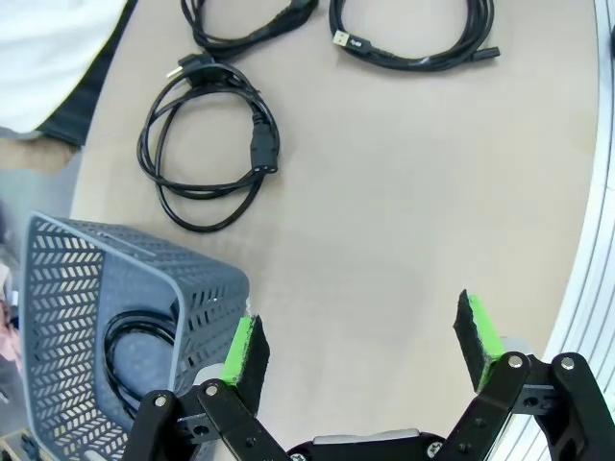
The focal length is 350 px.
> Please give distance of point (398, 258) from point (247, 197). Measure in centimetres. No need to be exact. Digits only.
15
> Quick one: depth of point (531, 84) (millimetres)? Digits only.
268
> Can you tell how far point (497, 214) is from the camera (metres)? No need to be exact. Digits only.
0.28
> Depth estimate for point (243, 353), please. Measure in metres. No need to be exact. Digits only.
0.12
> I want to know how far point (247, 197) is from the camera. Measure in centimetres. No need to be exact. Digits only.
34
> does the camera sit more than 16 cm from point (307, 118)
yes
